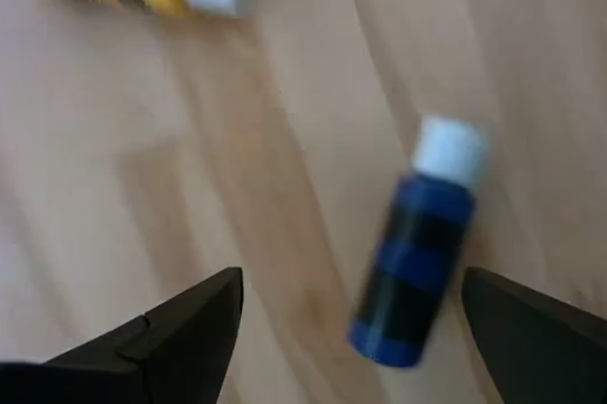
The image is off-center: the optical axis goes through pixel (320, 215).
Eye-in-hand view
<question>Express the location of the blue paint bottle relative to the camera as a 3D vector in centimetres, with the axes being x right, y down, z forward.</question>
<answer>(3.7, 2.3, 14.7)</answer>
